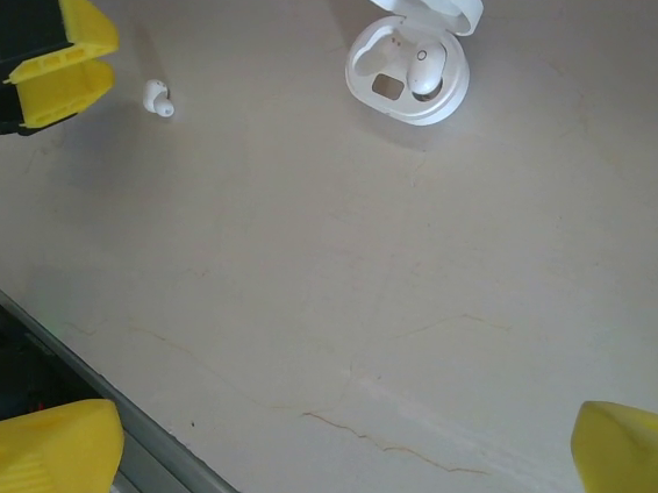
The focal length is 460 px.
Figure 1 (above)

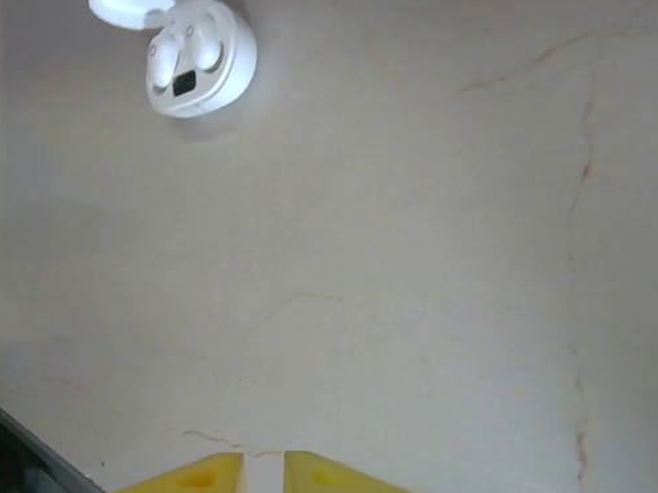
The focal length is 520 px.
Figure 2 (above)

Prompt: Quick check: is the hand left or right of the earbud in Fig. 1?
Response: left

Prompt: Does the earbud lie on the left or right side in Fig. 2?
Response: left

